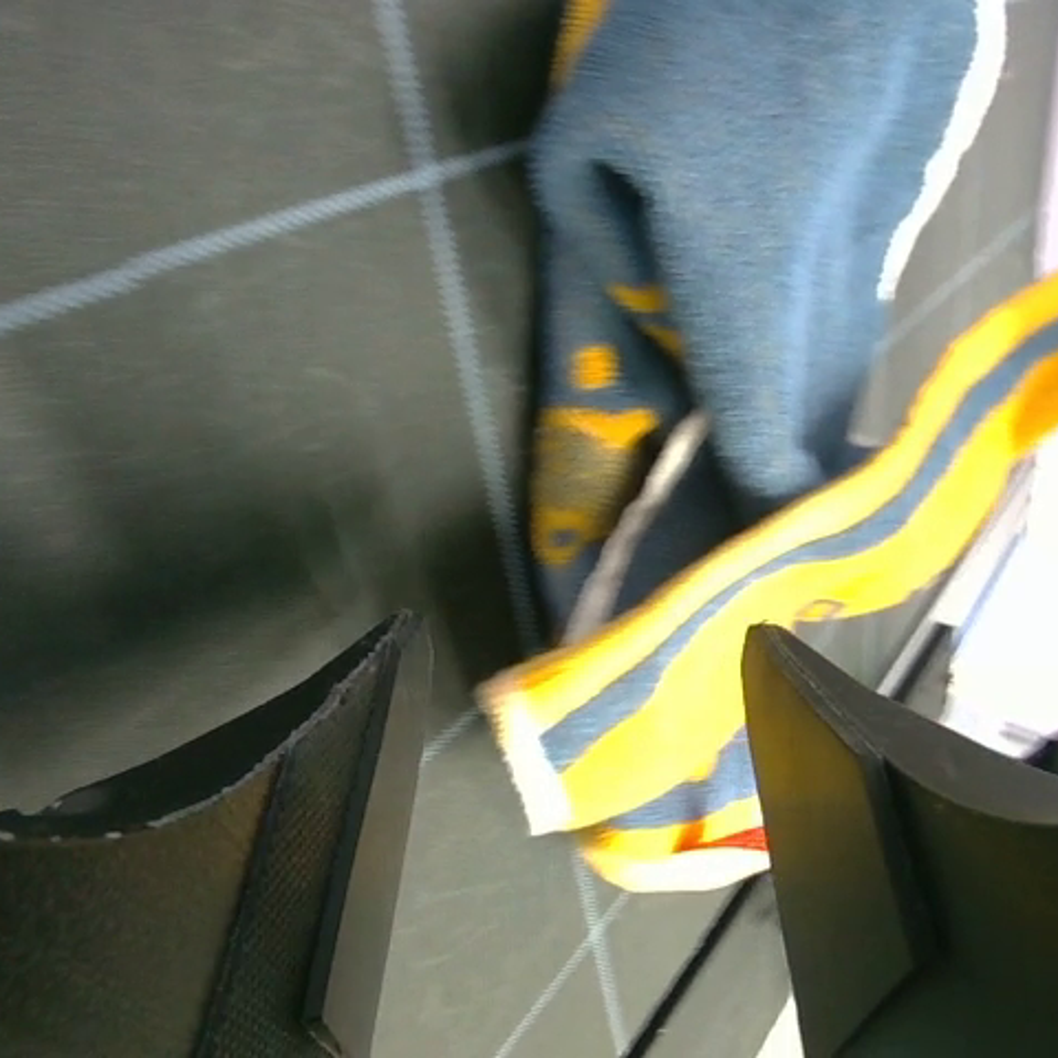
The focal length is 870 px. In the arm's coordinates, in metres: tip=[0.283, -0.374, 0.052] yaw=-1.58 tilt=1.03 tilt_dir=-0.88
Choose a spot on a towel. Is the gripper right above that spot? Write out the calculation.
Towel: at (746, 164)
Spot straight below the gripper: (426, 589)
Offset right in the picture ≈ 0.029 m
Offset up in the picture ≈ 0.077 m
Picture right, in the arm's axes = (cos(yaw), sin(yaw)) = (cos(-1.58), sin(-1.58)) = (-0.009, -1.000)
Picture up, in the arm's axes = (-sin(yaw), cos(yaw)) = (1.000, -0.009)
Move = offset right × picture right + offset up × picture up = 0.029 × (-0.009, -1.000) + 0.077 × (1.000, -0.009) = (0.077, -0.030) m
Target = tip + move = (0.283, -0.374) + (0.077, -0.030) = (0.360, -0.404) m
Length of the move = √(0.077² + (-0.030)²) = 0.083 m
Lined up (within 0.02 m)? 0.083 ≥ 0.02, so no
